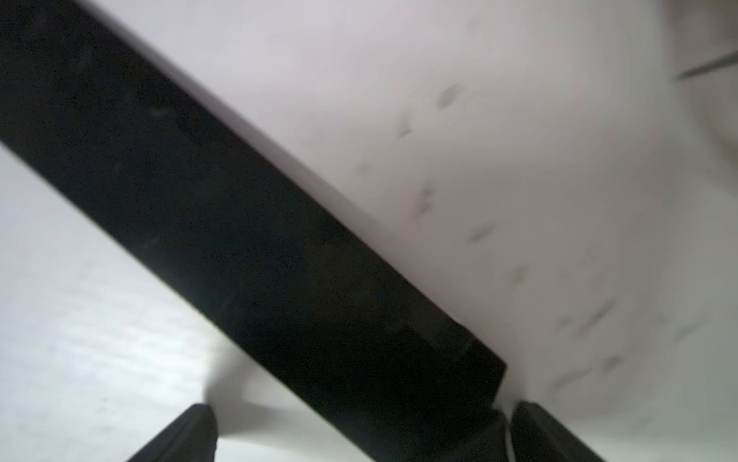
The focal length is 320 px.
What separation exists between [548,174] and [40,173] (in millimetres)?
137

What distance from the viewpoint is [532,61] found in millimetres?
83

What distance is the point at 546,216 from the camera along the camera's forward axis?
90 mm

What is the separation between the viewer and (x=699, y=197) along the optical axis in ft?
0.295

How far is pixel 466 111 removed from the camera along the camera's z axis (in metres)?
0.085

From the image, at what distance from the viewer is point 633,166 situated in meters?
0.087

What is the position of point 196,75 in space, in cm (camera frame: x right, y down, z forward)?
(-4.4, -3.7, 8.1)

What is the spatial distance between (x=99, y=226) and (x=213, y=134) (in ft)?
0.131

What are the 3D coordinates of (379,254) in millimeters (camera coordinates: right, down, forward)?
(3, 6, 90)

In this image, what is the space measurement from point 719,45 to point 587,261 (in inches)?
2.25

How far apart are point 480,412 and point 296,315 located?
6.4 cm

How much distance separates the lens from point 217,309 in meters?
0.089

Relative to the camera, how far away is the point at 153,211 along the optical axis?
84 mm

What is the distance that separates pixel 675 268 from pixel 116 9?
164 millimetres

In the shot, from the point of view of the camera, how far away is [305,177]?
0.284 ft

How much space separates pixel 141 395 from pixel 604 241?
0.477 ft

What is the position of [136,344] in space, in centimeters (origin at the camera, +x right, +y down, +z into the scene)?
(-7.0, 3.2, 9.1)

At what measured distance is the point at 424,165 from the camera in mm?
87
